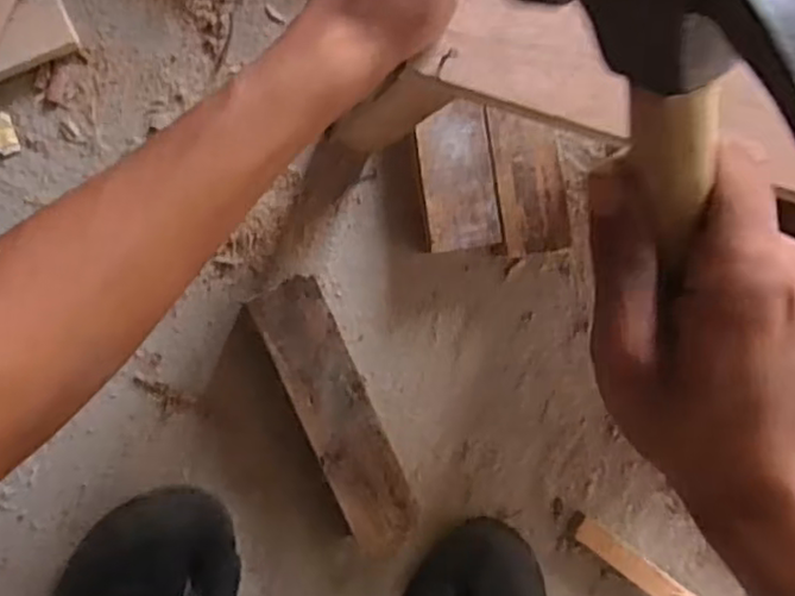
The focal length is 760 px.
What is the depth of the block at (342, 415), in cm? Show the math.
Endpoints: (277, 286), (397, 546)
Actual size ≈ 20.9 cm
Apparent size = sqrt((397 - 277)^2 + (546 - 286)^2) = 286 px
Distance = focal length * actual size / apparent size = 760 * 20.9 / 286 = 55.5 cm
